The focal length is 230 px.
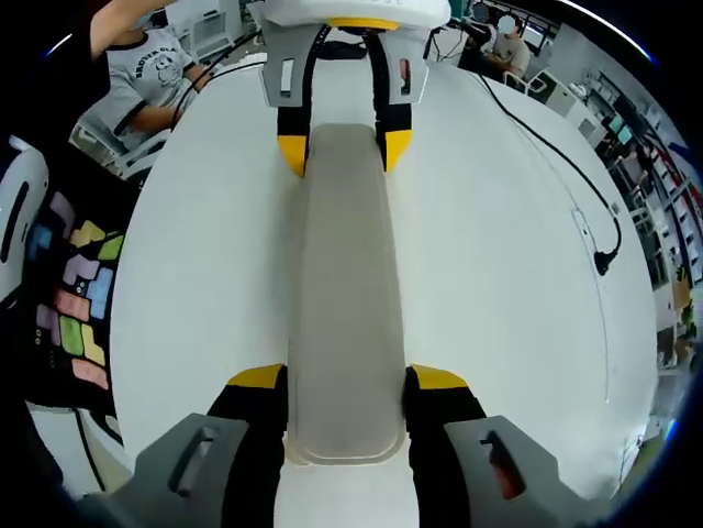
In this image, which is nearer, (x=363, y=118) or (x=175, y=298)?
(x=175, y=298)

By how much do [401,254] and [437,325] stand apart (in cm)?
5.8

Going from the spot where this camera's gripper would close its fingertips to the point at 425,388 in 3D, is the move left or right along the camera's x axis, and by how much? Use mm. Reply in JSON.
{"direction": "right", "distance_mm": 20}

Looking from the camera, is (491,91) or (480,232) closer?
(480,232)

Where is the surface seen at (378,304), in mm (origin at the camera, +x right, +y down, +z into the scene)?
(14, 19, 107)

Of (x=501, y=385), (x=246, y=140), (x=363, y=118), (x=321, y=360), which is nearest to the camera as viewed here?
(x=321, y=360)

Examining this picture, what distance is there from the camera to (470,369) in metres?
0.138

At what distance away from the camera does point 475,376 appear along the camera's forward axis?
0.136 metres

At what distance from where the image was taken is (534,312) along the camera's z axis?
156 mm

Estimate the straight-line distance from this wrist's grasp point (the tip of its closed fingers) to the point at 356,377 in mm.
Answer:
38

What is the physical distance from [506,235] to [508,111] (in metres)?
0.321

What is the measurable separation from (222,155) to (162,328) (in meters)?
0.179

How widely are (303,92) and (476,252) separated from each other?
0.581 ft

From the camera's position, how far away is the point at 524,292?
0.534 feet

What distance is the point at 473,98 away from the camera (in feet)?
0.981

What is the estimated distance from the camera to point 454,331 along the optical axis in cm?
14.8

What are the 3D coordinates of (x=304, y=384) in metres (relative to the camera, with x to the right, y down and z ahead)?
(-0.019, 0.052, 0.089)

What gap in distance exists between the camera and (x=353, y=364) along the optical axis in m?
0.094

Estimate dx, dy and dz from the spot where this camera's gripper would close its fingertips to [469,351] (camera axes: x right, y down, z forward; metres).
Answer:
(0.076, 0.008, 0.015)

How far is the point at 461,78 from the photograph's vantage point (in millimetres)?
340

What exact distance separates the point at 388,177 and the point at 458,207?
7.0 cm

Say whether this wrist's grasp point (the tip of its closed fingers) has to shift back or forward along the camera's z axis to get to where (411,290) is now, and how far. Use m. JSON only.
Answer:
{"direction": "forward", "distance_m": 0.030}

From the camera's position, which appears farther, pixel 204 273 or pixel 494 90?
pixel 494 90

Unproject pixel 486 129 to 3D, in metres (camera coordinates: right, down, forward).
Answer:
(0.203, -0.198, 0.255)

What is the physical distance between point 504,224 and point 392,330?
172 millimetres

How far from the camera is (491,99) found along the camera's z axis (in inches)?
12.40

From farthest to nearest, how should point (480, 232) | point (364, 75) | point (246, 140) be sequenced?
point (364, 75) > point (246, 140) > point (480, 232)
